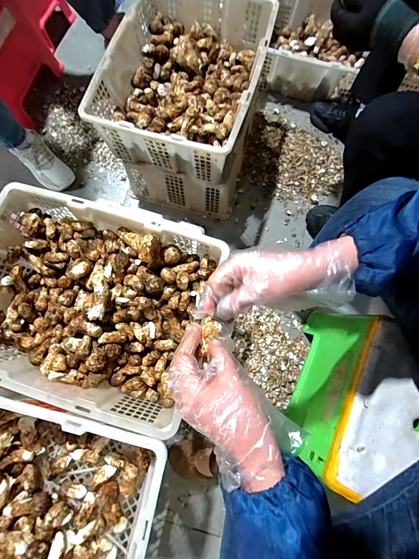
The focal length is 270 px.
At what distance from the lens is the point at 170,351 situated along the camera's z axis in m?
0.587

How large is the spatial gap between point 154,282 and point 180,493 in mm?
568

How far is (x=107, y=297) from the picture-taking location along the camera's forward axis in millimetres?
532

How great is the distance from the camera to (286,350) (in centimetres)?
78.1

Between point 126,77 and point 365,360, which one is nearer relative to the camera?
point 365,360

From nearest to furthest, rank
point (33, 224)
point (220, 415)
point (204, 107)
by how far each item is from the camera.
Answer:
1. point (220, 415)
2. point (33, 224)
3. point (204, 107)

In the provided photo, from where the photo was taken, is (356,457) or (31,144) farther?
(31,144)

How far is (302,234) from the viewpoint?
86.8 cm

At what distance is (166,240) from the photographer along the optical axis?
22.31 inches

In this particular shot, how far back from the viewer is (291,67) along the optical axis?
0.902 meters

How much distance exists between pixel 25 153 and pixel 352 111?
3.565ft

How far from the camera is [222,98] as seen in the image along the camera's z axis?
669 millimetres

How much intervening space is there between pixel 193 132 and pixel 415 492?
765mm

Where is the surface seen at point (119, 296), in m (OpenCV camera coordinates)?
(-0.181, 0.033, 0.544)

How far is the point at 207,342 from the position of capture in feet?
1.034

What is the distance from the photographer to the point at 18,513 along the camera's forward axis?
517 mm

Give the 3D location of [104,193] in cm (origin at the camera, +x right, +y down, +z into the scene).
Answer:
(-36.4, -30.1, 91.8)

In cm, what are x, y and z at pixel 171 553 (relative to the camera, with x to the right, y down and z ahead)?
(-9.6, 67.9, 71.0)

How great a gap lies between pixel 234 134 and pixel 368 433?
617 mm

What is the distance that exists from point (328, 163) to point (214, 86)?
460 millimetres

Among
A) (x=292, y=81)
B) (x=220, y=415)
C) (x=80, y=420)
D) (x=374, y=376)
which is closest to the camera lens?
(x=220, y=415)

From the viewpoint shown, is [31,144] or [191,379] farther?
[31,144]

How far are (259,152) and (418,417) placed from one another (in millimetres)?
847
